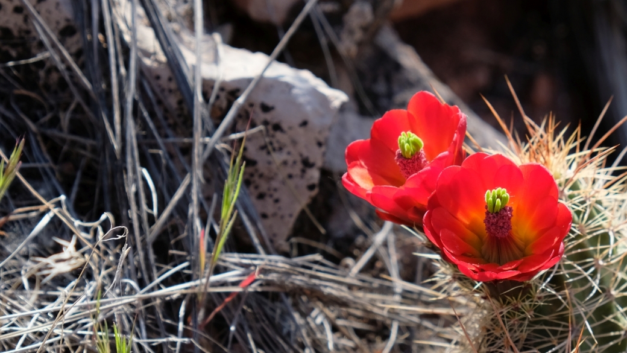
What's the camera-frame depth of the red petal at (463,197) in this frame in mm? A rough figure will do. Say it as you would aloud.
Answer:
Two hundred forty millimetres
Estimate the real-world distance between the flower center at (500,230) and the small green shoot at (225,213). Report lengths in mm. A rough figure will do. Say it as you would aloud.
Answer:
One hundred two millimetres
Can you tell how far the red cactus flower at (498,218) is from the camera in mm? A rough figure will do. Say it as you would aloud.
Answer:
Two hundred thirty-four millimetres
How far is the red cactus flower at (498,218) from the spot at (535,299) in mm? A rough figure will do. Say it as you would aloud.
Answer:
Forty-eight millimetres
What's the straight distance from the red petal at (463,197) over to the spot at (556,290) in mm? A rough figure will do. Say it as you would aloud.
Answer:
Sixty-eight millimetres
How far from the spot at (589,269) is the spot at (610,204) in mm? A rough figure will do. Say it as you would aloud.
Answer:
Thirty-one millimetres
